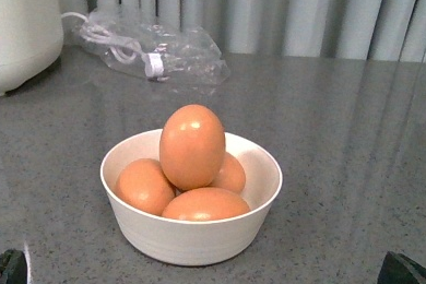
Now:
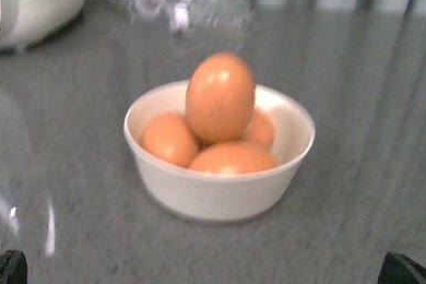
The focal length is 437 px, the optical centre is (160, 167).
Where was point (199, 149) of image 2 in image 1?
[173, 195]
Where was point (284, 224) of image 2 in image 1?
[257, 267]
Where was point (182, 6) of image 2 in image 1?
[157, 54]
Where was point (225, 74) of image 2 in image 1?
[196, 124]
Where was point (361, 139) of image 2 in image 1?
[328, 181]
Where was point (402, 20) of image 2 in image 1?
[364, 65]
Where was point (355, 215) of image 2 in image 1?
[325, 256]
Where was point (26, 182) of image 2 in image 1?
[3, 230]
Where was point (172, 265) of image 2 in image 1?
out of view
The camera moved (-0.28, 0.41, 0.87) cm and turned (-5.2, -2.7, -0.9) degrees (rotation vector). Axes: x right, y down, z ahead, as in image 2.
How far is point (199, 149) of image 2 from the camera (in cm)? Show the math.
Same point in image 1: (173, 195)
Lens distortion: small
With the camera's turn undone = (173, 195) rotated by (5.2, 2.7, 0.9) degrees = (193, 156)
Parallax in y = 156 - 149 = 7 px, too small to triangulate
Depth by eye ~ 27.9 cm
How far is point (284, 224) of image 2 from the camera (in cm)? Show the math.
Same point in image 1: (257, 267)
Lens distortion: small
With the camera's turn undone = (257, 267) rotated by (5.2, 2.7, 0.9) degrees = (276, 229)
Parallax in x = 276 - 284 = -8 px, too small to triangulate
Depth by eye ~ 26.7 cm
